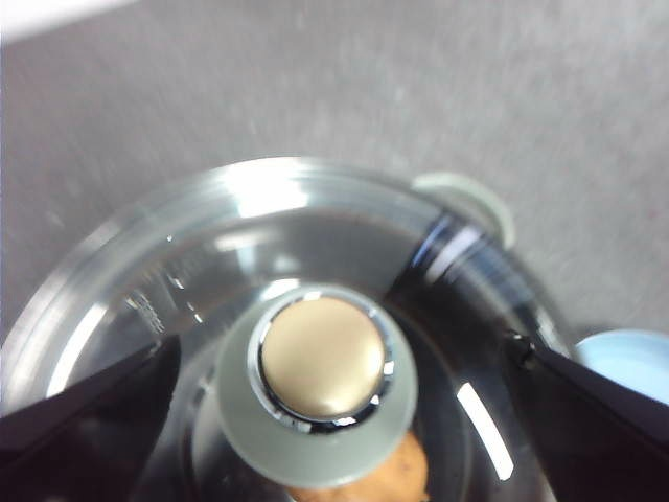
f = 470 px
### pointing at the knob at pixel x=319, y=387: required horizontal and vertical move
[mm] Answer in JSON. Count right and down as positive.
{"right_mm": -7, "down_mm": 19}

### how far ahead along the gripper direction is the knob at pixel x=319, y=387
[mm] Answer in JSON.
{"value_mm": 8}

